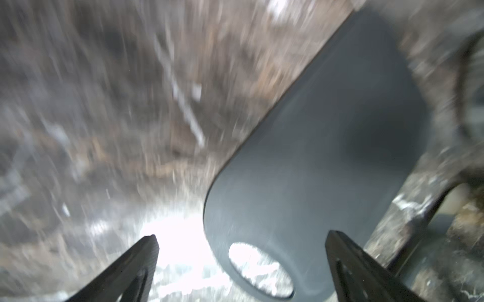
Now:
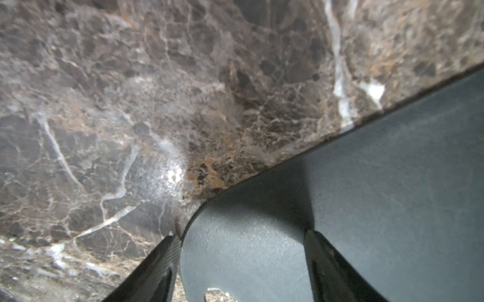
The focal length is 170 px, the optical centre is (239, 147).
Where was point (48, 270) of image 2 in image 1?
out of view
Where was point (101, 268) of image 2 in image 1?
out of view
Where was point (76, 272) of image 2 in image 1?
out of view
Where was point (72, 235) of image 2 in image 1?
out of view
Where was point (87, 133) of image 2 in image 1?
out of view
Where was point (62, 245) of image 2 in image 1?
out of view
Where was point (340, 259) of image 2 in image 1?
on the gripper
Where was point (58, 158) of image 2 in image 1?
out of view
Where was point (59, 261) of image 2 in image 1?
out of view
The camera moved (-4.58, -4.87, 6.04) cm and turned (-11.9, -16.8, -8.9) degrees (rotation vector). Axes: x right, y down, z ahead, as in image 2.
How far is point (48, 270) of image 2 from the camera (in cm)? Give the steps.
Same point in image 1: out of view, so can't triangulate
Estimated depth ≈ 11.3 cm
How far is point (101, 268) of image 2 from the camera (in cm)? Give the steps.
Same point in image 1: out of view, so can't triangulate
Estimated depth ≈ 11.1 cm
